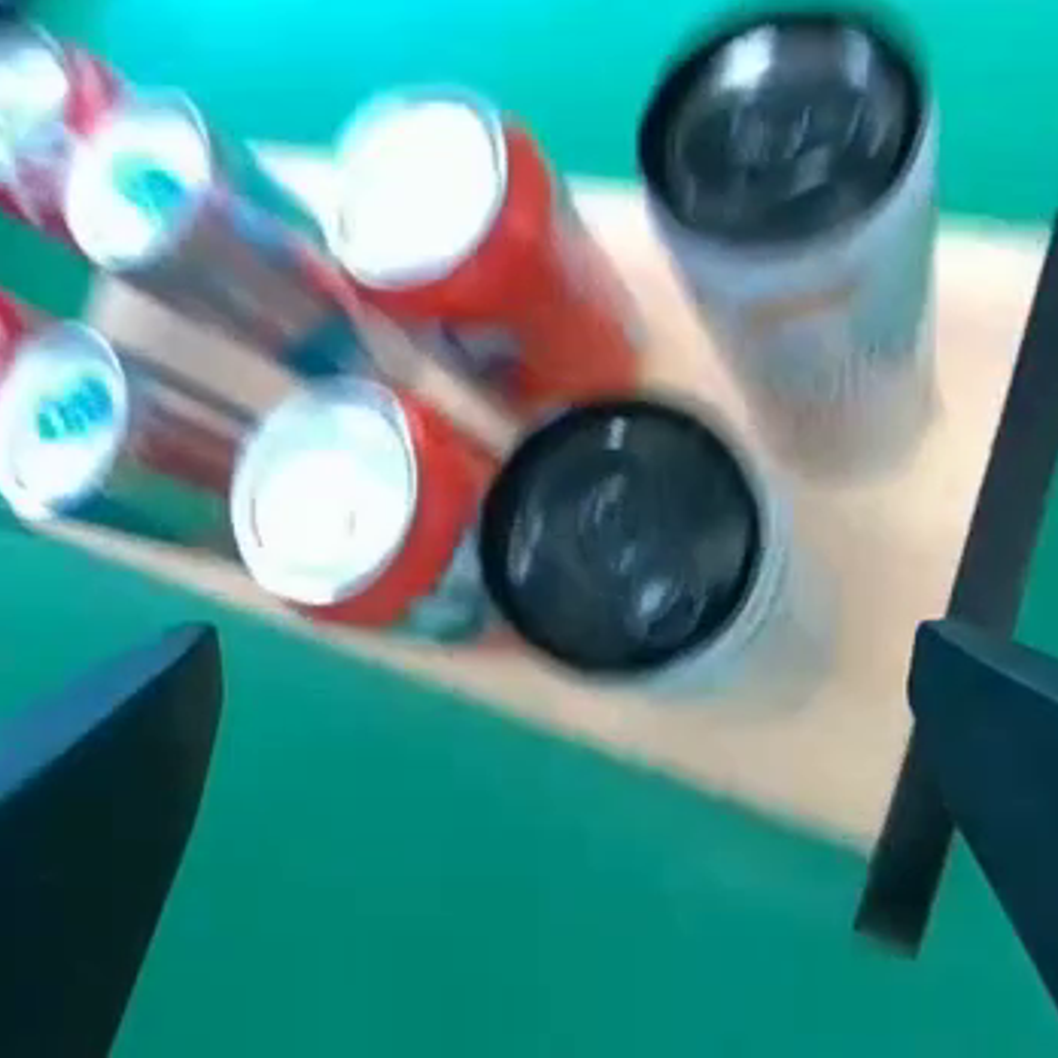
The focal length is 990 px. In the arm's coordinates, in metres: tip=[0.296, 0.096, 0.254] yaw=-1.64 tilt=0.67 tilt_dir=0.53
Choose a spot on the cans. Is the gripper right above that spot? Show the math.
Cans: pixel (627, 542)
Spot straight below the gripper: (829, 690)
Offset right in the picture ~ -0.015 m
Offset up in the picture ~ 0.025 m
Picture right, in the arm's axes = (cos(yaw), sin(yaw)) = (cos(-1.64), sin(-1.64)) = (-0.069, -0.998)
Picture up, in the arm's axes = (-sin(yaw), cos(yaw)) = (0.998, -0.069)
Move = offset right * picture right + offset up * picture up = -0.015 * (-0.069, -0.998) + 0.025 * (0.998, -0.069) = (0.026, 0.013) m
Target = tip + move = (0.296, 0.096) + (0.026, 0.013) = (0.322, 0.109) m
Length of the move = sqrt(0.026**2 + 0.013**2) = 0.029 m
Lined up (within 0.02 m)? 0.029 >= 0.02, so no
